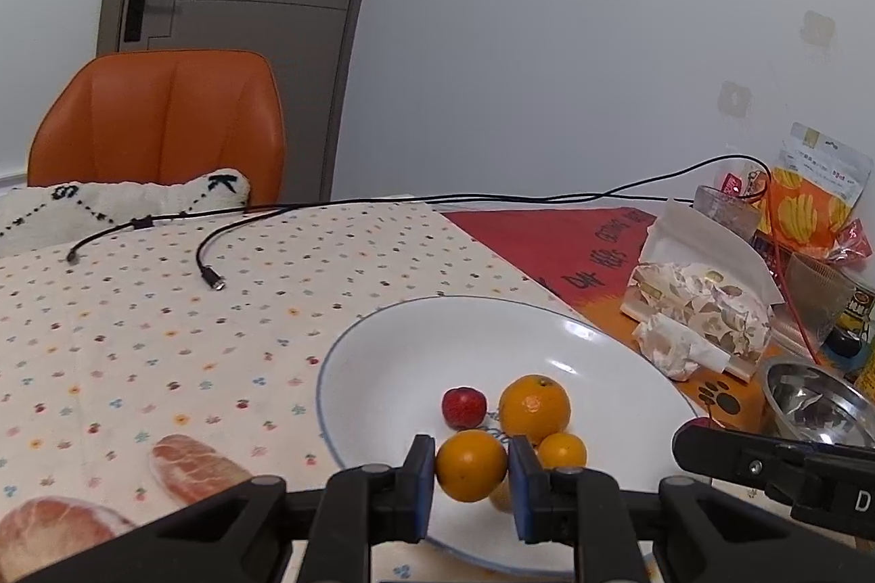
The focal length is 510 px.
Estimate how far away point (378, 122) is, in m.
1.48
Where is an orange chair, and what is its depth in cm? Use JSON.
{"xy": [161, 120], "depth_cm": 68.0}
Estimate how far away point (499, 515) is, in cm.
22.3
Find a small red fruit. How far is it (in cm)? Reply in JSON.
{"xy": [463, 406], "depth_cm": 25.9}
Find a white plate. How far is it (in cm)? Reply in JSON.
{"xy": [377, 363], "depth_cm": 27.2}
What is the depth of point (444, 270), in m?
0.45
